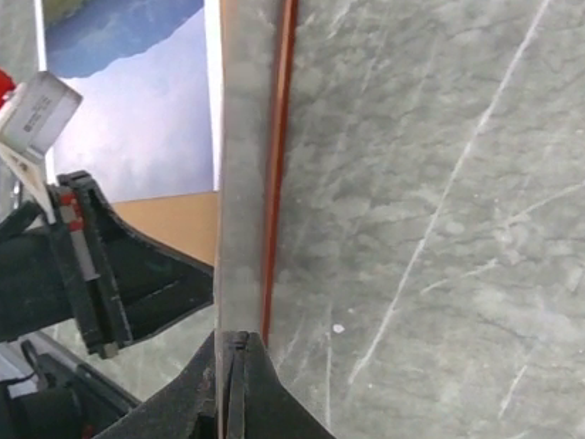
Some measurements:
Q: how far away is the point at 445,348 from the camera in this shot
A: Depth: 315 mm.
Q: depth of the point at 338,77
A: It's 359 mm away.
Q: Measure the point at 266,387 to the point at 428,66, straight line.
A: Roughly 250 mm in a straight line.
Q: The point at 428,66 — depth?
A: The depth is 316 mm.
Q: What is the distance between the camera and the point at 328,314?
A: Roughly 371 mm from the viewpoint.
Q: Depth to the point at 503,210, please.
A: The depth is 290 mm.
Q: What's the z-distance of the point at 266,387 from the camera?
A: The point at 266,387 sits about 100 mm away.
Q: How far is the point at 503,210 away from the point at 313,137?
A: Roughly 128 mm.
